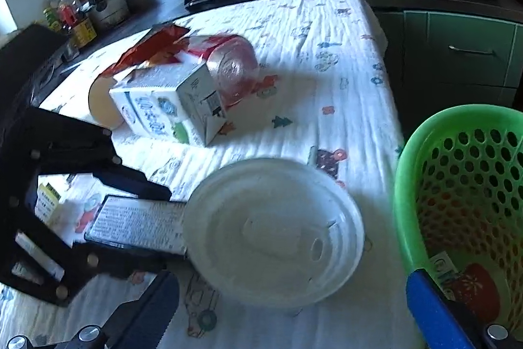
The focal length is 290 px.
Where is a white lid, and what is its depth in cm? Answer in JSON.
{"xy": [271, 232], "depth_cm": 15.2}
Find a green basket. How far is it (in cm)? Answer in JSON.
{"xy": [488, 182], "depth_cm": 28.9}
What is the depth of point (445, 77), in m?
0.684
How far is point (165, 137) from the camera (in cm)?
26.2
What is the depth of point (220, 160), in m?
0.235
